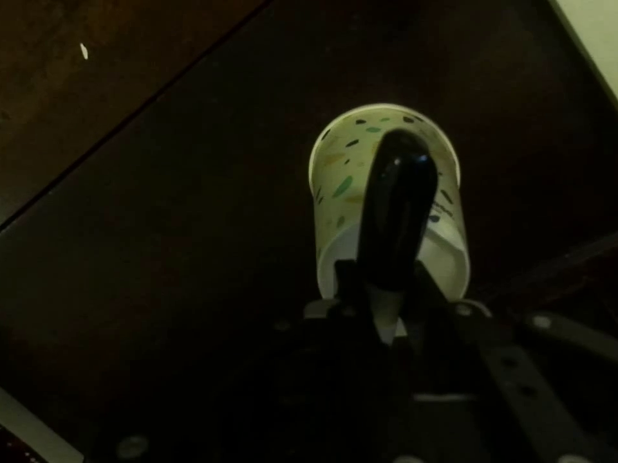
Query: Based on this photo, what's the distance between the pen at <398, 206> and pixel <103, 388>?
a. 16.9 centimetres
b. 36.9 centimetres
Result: b
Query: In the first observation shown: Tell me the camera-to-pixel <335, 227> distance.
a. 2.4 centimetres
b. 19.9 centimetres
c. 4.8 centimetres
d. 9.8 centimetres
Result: b
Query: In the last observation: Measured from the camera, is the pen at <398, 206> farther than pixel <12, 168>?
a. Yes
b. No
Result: b
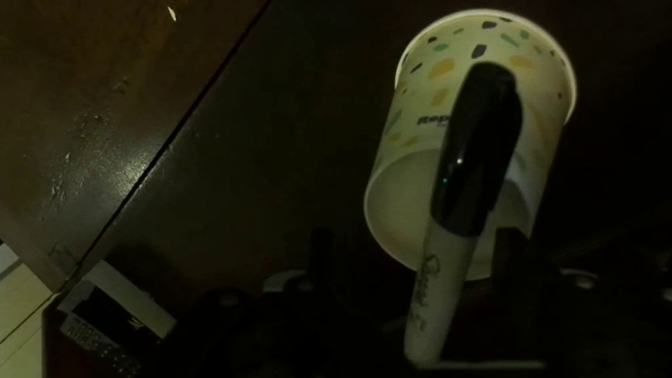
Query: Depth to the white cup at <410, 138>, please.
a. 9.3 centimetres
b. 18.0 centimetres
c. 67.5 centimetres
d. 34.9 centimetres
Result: b
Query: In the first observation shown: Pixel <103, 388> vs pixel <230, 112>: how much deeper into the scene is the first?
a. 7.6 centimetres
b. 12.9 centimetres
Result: b
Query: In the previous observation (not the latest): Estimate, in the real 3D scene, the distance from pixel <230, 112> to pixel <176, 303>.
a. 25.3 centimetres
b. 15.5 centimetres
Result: b
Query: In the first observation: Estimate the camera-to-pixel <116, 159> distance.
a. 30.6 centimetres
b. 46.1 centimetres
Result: a
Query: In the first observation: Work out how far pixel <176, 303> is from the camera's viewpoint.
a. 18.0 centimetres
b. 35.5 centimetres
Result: b
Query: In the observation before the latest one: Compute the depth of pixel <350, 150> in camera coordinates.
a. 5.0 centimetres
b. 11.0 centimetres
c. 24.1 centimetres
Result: c
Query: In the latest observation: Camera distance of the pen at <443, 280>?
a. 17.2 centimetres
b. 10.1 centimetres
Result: a
